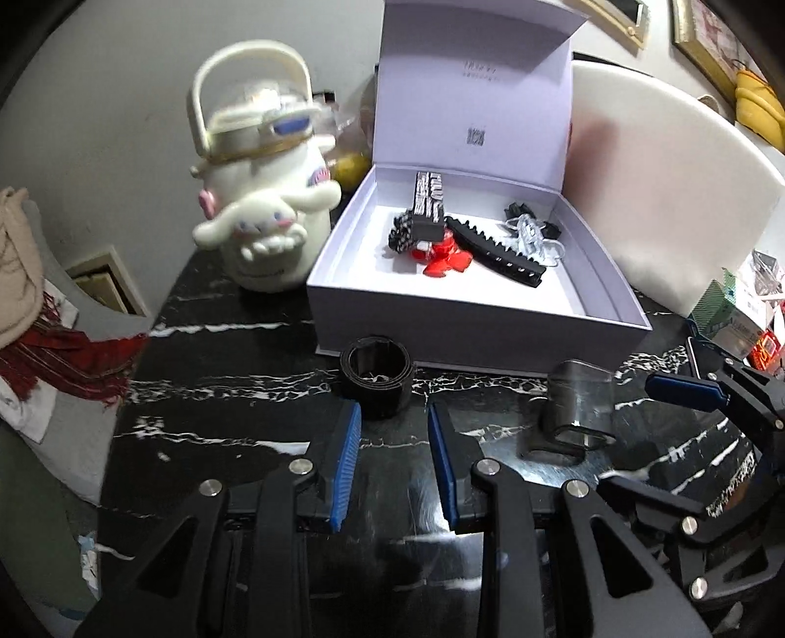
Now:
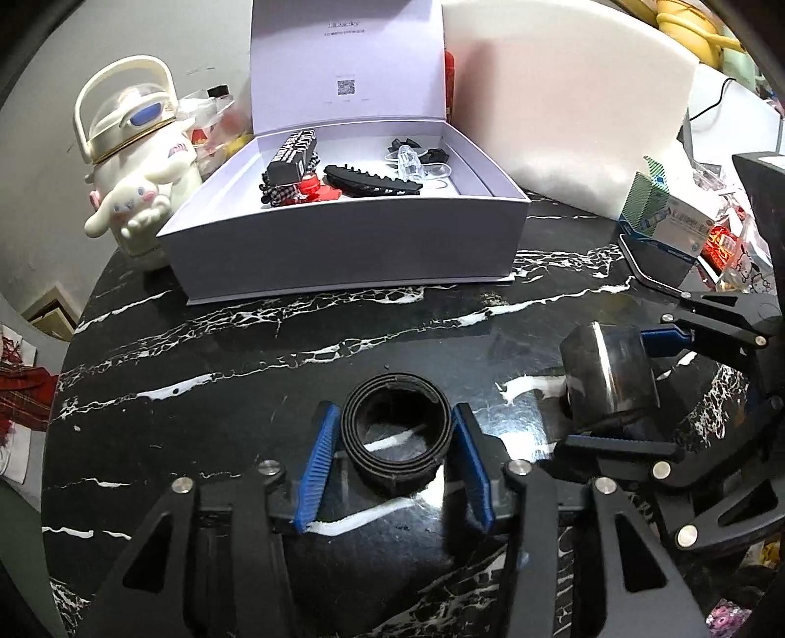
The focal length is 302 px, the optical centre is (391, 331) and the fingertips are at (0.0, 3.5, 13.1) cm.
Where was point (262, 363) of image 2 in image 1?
[413, 438]
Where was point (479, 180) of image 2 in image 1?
[598, 280]
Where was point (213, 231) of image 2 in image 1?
[371, 298]
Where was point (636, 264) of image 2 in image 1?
[696, 367]
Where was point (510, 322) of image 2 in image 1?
[607, 423]
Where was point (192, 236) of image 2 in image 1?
[348, 296]
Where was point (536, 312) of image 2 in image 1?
[625, 415]
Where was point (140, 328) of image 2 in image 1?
[249, 360]
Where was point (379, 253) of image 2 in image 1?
[520, 348]
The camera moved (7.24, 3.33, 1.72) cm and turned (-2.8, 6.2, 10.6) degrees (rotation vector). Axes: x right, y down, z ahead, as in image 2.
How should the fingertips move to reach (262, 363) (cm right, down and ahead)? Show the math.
Same point in image 1: (413, 438)
Lens distortion: too large to triangulate
Depth: about 14.9 cm
Right of the camera: about -6.8 cm
Down from the camera: about 1.7 cm
From the fingertips = (right, down, depth) - fingertips = (-6.8, 1.7, 14.9) - (0.0, 3.5, 13.1) = (-6.8, -1.8, 1.8) cm
Is that point where the fingertips would close? no
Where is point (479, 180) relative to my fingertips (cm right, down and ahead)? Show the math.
Same point in image 1: (598, 280)
Lens distortion: too large to triangulate
Depth: about 21.3 cm
Right of the camera: about 7.1 cm
Down from the camera: about -12.1 cm
From the fingertips = (right, down, depth) - fingertips = (7.1, -12.1, 21.3) - (0.0, 3.5, 13.1) = (7.1, -15.6, 8.2) cm
Is that point where the fingertips would close? no
